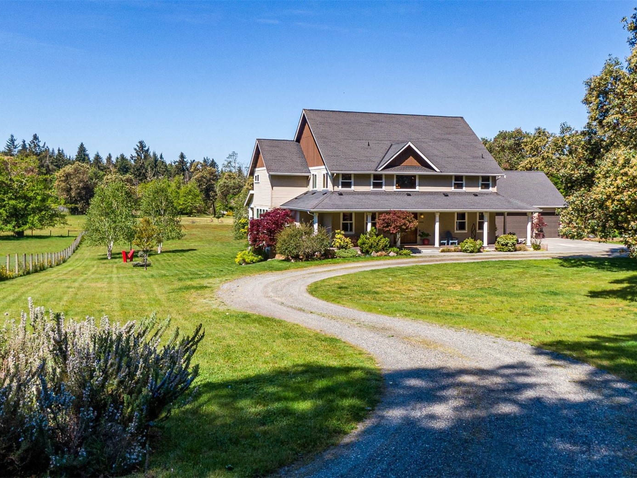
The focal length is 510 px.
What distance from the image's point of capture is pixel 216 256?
3715 centimetres

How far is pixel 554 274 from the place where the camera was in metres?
24.8

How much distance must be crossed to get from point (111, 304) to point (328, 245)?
52.2 ft

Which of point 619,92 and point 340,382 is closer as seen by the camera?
point 340,382

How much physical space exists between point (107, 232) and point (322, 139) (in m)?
17.7

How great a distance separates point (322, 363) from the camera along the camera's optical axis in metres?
10.2

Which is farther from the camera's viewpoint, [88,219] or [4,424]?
[88,219]

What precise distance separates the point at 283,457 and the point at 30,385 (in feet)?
9.82

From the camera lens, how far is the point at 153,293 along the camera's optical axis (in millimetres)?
20670

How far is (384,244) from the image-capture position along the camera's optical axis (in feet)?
109

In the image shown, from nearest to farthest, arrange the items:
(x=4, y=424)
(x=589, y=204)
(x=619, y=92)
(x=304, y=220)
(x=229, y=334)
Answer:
(x=4, y=424)
(x=229, y=334)
(x=589, y=204)
(x=619, y=92)
(x=304, y=220)

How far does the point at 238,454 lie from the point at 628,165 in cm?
1631

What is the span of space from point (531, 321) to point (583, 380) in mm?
5926

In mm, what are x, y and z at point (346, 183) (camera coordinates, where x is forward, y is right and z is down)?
(37031, 2021, -4016)

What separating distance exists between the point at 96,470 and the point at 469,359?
7.34 meters

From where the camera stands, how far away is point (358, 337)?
12719 millimetres

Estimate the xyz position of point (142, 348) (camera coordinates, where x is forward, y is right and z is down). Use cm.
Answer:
(661, -227, 141)

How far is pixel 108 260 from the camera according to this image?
123 ft

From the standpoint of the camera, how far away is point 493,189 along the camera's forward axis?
40.4m

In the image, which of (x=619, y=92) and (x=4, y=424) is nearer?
(x=4, y=424)

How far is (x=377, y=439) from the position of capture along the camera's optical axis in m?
6.66

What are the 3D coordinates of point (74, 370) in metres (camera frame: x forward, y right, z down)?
(5.78, -2.75, 1.48)

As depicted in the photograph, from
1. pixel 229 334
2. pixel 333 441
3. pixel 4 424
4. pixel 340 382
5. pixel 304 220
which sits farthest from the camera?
pixel 304 220
